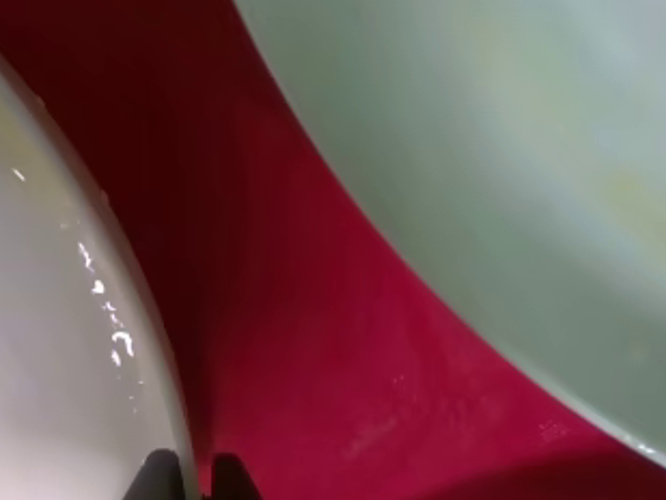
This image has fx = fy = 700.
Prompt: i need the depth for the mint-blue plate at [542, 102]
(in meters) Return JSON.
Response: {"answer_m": 0.077}

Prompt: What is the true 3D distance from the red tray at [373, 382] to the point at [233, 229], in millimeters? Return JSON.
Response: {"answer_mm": 28}

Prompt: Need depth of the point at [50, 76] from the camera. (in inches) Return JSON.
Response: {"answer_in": 3.3}

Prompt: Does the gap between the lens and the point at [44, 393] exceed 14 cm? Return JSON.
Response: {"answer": false}

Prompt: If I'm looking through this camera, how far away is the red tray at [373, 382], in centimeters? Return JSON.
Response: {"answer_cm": 9.7}

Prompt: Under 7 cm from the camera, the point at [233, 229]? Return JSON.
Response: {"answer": false}

